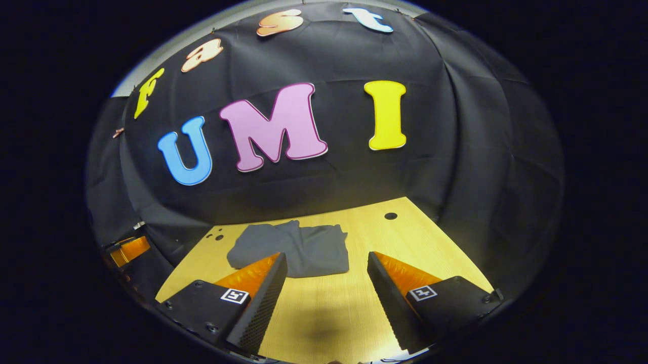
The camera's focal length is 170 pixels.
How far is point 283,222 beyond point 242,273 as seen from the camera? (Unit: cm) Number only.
64.0
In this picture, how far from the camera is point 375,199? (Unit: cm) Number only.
73.3
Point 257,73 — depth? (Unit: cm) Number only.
39.2
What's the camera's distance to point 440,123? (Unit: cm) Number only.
52.5
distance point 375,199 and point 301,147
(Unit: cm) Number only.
43.0
